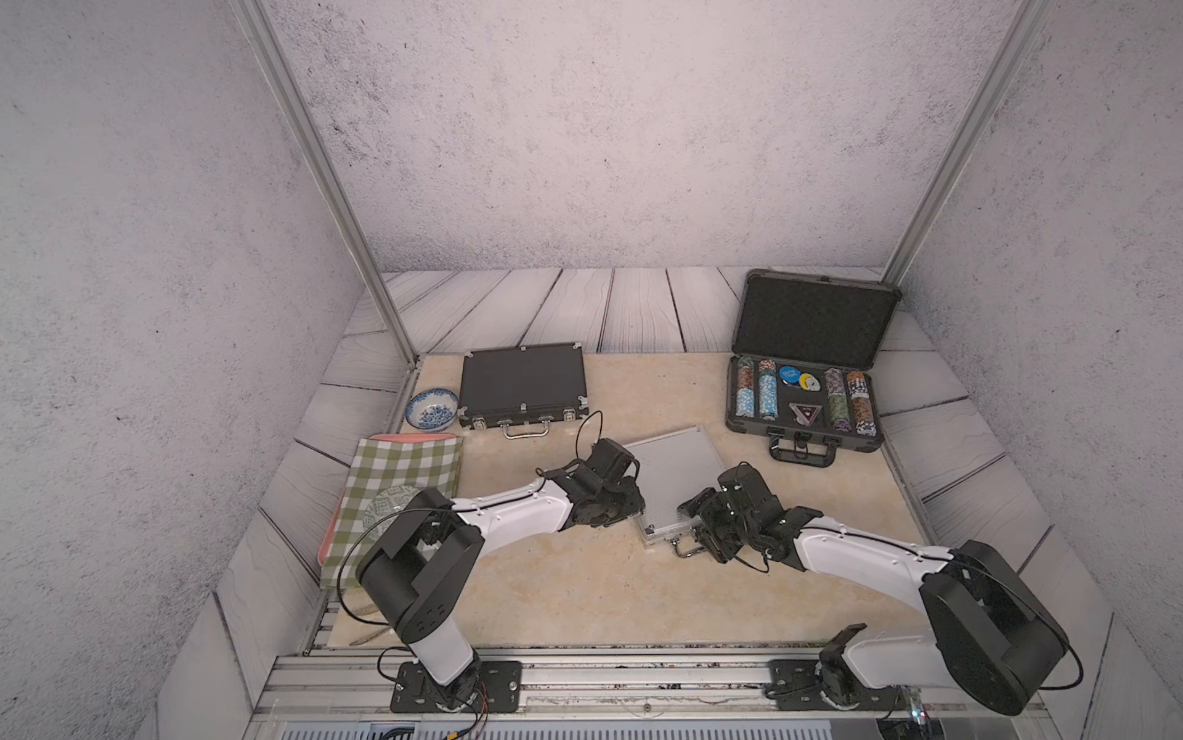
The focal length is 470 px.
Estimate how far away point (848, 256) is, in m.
1.055
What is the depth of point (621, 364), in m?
1.224
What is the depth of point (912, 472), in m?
1.041
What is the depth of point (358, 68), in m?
0.777
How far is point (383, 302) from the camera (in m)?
1.109
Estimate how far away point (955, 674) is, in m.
0.458
